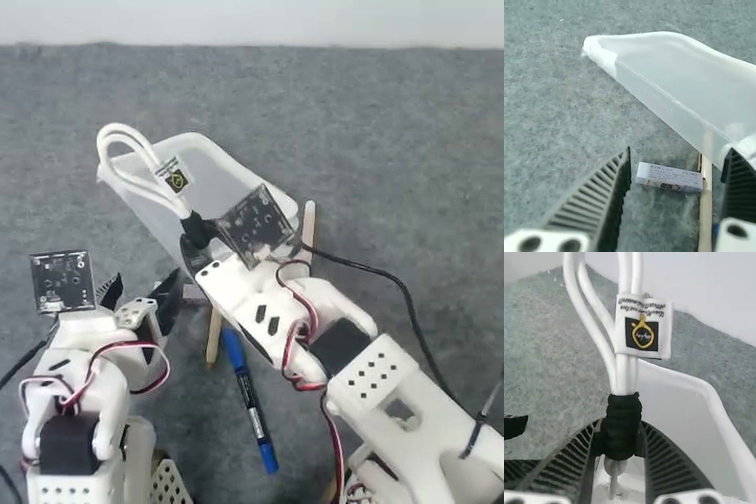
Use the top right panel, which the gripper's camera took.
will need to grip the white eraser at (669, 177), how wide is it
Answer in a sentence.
A grasp on the white eraser at (669, 177) requires a jaw opening of about 1.9 centimetres.
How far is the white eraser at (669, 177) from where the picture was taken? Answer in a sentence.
The distance between the lens and the white eraser at (669, 177) is 20.4 centimetres.
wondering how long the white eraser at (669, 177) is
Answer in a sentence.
The overall length of the white eraser at (669, 177) works out to 5.8 centimetres.
